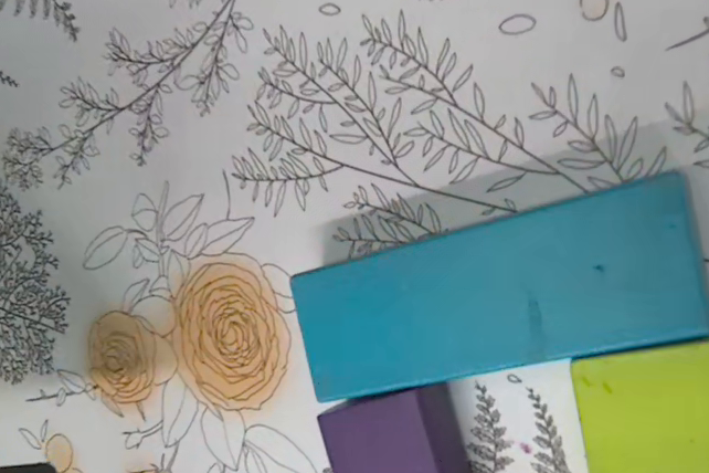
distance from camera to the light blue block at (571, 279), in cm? 14.7 cm.
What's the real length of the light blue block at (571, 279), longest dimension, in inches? Somewhere around 3.5 in.
